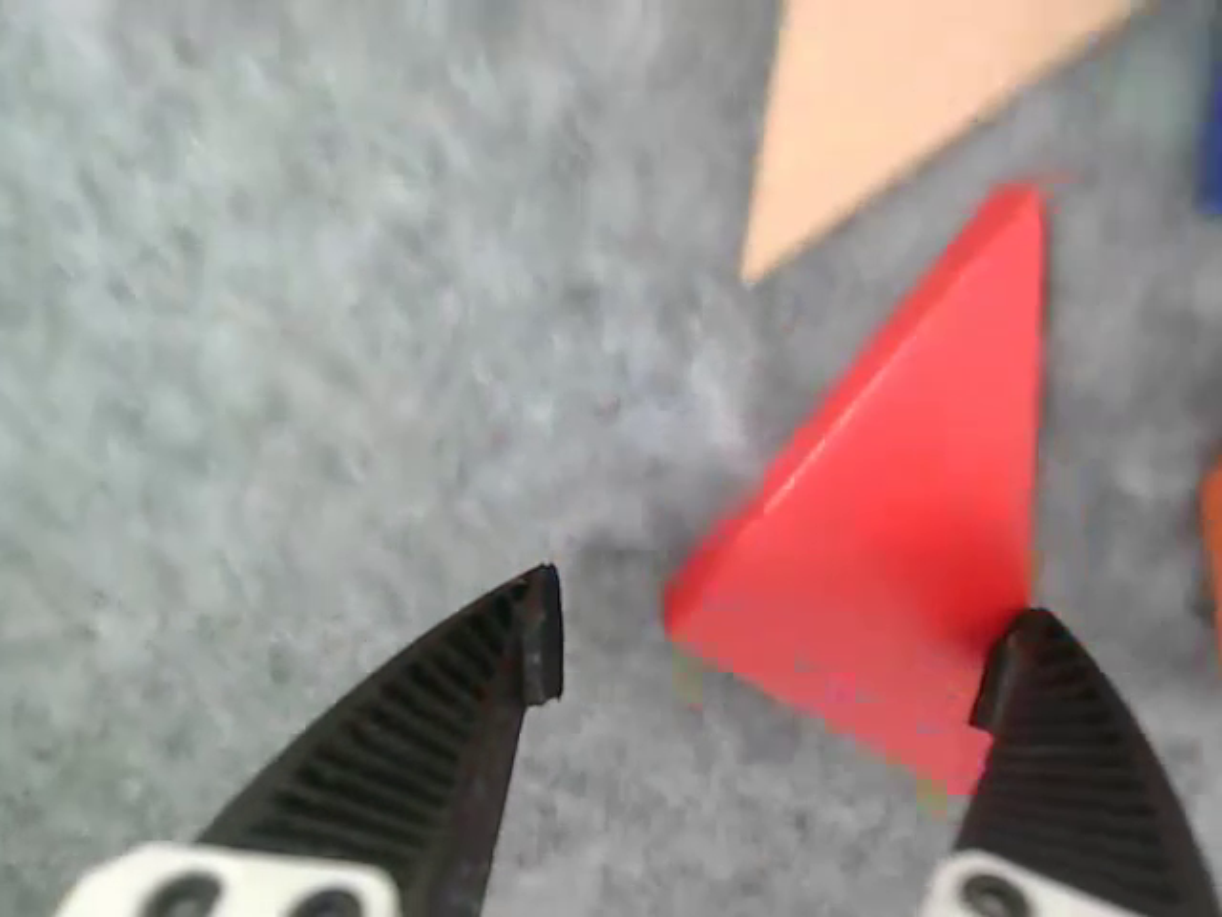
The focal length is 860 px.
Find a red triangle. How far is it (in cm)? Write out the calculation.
Pixel: (854, 593)
Endpoints: (807, 710), (1044, 269)
Apparent size = √((1044 − 807)² + (710 − 269)²) = 501 px
True size ≈ 6.6 cm
Distance = focal length × true size / apparent size = 860 × 6.6 / 501 = 11.3 cm
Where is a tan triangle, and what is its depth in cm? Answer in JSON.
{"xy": [881, 81], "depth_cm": 8.9}
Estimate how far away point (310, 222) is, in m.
0.106
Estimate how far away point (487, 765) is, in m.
0.096
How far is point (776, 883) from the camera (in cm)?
15.9
